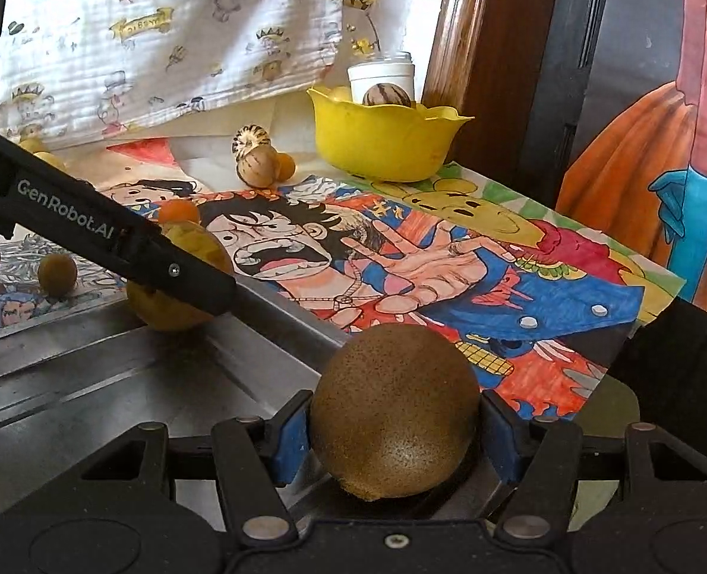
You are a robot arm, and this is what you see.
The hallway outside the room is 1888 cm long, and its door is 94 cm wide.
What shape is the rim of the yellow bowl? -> Wavy, like petals
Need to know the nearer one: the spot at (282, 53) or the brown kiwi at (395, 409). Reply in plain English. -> Measured from the camera, the closer of the spot at (282, 53) and the brown kiwi at (395, 409) is the brown kiwi at (395, 409).
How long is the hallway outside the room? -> 1888 cm
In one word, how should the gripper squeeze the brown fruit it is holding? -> Gently
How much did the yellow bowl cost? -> Can't tell from the photo.
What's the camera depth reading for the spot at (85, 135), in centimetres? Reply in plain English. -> The depth of the spot at (85, 135) is 40.3 centimetres.
